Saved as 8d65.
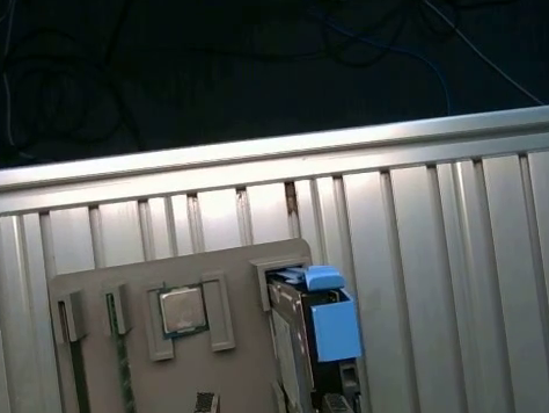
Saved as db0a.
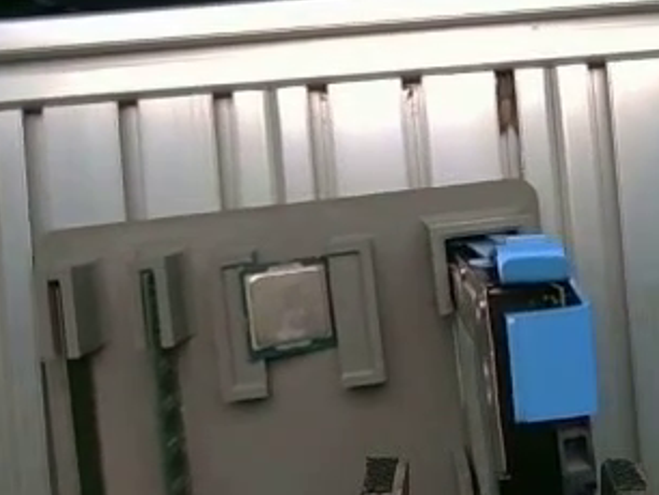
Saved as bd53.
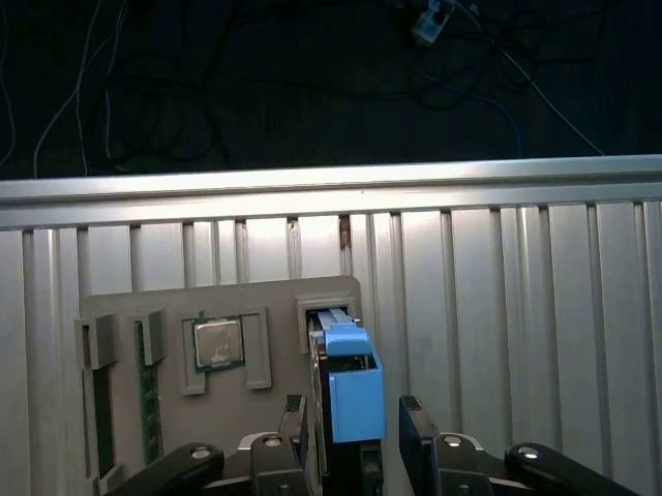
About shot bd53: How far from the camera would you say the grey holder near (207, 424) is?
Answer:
29.9 cm.
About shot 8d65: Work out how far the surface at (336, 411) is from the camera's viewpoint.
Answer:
12.6 cm.
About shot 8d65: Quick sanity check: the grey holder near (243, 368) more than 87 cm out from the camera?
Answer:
No.
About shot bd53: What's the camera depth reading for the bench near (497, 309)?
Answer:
32.2 cm.
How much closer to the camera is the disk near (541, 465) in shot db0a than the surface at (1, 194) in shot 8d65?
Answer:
14.8 cm.
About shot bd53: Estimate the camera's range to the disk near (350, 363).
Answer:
16.0 cm.
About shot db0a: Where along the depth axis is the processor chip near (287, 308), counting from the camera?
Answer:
35.2 cm.
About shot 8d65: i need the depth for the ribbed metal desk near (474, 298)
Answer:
38.7 cm.
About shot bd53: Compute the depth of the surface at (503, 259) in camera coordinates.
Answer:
32.3 cm.
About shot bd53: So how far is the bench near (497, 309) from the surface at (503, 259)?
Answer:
4.0 cm.
